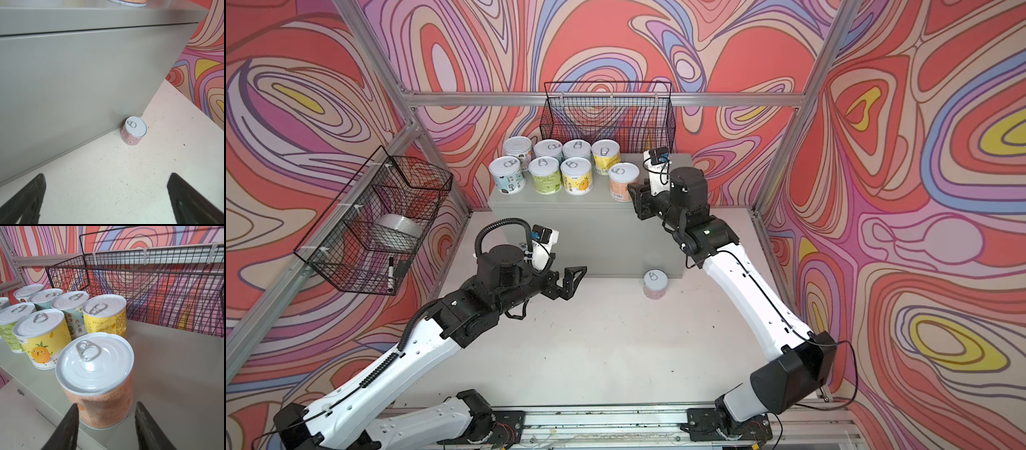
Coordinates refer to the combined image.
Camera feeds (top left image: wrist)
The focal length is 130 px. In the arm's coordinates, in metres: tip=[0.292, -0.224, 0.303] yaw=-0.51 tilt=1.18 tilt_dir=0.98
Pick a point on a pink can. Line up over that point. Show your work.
Pink can: pixel (134, 131)
Where the gripper would land: (83, 212)
Error right in the image ≈ 0.138 m
Error up in the image ≈ 0.192 m
Image right, in the arm's axes = (cos(yaw), sin(yaw)) = (cos(-0.51), sin(-0.51)) = (0.873, -0.488)
Image up, in the arm's axes = (-sin(yaw), cos(yaw)) = (0.488, 0.873)
Move = error right * image right + error up * image up = 0.138 * (0.873, -0.488) + 0.192 * (0.488, 0.873) = (0.214, 0.100) m
Target = tip + move = (0.292, -0.224) + (0.214, 0.100) = (0.506, -0.124) m
Distance to move = sqrt(0.214^2 + 0.100^2) = 0.236 m
Already lined up (within 0.02 m)? 0.236 >= 0.02, so no
